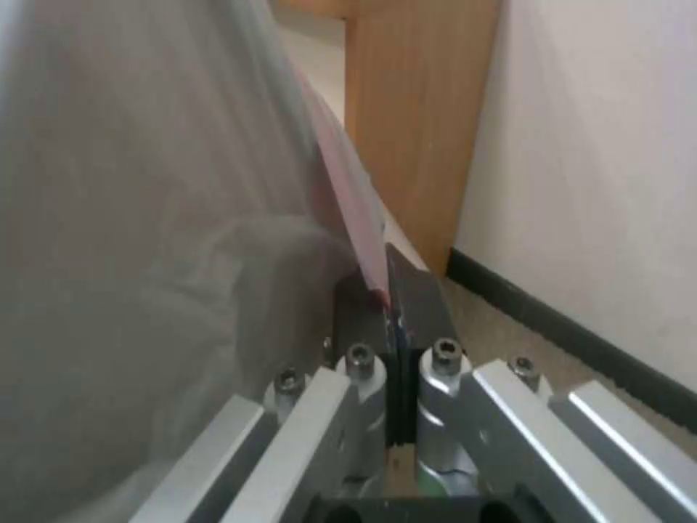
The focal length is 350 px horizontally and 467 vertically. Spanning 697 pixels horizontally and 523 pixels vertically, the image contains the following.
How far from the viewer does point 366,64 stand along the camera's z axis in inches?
12.08

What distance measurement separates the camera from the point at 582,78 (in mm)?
476

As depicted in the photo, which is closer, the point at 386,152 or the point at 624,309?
the point at 386,152

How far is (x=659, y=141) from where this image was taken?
1.480 feet

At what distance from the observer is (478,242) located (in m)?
0.687

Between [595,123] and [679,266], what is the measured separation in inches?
7.59

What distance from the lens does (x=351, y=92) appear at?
313 mm

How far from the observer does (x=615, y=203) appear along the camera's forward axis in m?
0.510

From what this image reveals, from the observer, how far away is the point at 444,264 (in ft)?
2.329

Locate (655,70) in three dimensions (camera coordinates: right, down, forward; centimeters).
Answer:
(37.9, -17.6, 42.8)

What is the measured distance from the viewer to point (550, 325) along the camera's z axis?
64.6 centimetres

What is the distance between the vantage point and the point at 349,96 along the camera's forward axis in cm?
31.5

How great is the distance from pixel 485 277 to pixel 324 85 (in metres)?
0.495

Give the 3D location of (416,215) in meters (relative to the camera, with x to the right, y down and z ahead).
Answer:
(0.099, -0.049, 0.510)

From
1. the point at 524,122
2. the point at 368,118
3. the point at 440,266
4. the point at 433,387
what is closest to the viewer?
the point at 433,387

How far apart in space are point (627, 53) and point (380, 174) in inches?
13.54

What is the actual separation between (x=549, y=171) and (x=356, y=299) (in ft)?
1.787

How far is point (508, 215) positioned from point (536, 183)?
6.7 centimetres

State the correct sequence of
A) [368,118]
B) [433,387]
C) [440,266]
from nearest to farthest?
[433,387]
[368,118]
[440,266]

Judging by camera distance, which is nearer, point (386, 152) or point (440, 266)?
point (386, 152)

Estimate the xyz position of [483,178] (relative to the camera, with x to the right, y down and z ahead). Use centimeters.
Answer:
(24.1, -11.1, 62.6)

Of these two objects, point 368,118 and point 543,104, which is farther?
point 543,104

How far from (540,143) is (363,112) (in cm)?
35.8
